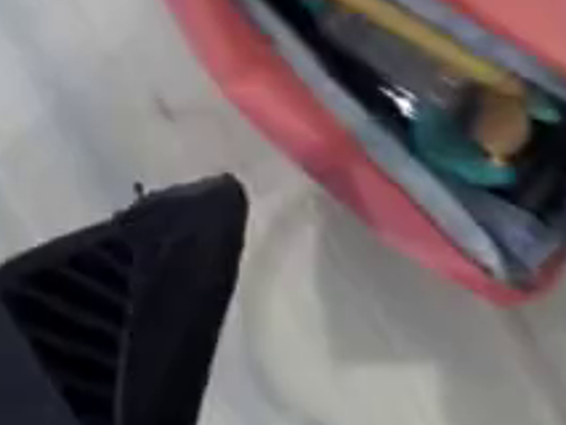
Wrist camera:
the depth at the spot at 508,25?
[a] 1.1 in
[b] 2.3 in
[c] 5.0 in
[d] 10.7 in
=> [d] 10.7 in
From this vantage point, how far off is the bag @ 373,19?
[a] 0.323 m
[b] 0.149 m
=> [a] 0.323 m
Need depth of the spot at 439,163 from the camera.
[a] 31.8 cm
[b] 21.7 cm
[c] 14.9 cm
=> [a] 31.8 cm
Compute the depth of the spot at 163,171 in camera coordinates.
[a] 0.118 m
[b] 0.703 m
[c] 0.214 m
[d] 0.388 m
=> [d] 0.388 m
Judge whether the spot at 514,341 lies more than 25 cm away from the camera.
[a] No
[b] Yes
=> [b] Yes
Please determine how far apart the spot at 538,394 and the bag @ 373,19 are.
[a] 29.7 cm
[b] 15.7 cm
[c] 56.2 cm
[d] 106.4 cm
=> [b] 15.7 cm
